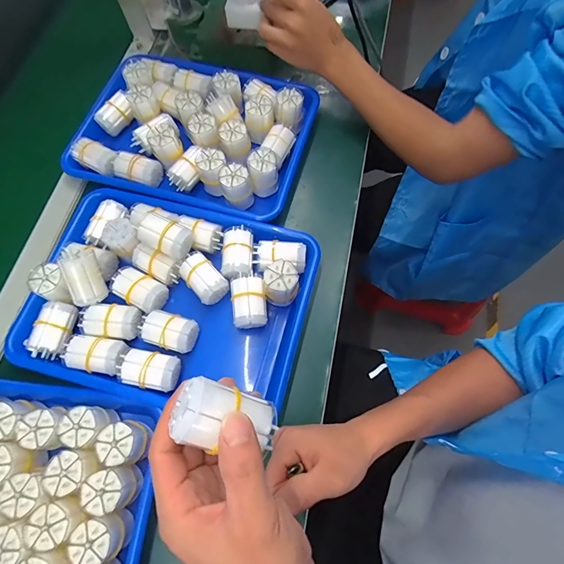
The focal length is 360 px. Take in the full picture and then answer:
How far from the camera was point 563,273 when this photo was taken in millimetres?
1048

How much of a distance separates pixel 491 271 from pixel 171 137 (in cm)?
68.8

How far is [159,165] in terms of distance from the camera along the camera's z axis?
0.506 m

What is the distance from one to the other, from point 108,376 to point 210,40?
0.522 meters

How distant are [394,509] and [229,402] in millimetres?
361

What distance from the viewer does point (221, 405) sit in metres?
0.217

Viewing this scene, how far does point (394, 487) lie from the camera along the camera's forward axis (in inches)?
18.97

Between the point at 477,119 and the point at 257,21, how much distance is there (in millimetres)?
383

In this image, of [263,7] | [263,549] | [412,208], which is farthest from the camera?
[412,208]

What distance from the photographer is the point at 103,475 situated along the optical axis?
33.7cm

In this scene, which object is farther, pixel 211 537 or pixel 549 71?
pixel 549 71

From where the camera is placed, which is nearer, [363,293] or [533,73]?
[533,73]

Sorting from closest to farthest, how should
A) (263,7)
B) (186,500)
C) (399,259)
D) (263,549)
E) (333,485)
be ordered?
(263,549)
(186,500)
(333,485)
(263,7)
(399,259)

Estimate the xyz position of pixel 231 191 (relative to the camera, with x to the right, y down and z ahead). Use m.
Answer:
(-0.064, -0.116, 0.464)

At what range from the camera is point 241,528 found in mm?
191

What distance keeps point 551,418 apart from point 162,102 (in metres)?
0.601

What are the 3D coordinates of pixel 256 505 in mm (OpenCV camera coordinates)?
(-14, 120, 193)

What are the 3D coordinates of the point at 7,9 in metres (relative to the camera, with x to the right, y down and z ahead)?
(-0.607, -0.602, 0.796)

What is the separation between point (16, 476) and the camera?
1.114 feet

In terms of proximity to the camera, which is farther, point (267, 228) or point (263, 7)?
point (263, 7)

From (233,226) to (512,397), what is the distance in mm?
369

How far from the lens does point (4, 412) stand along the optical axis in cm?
36.1

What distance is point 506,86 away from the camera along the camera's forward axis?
391 millimetres
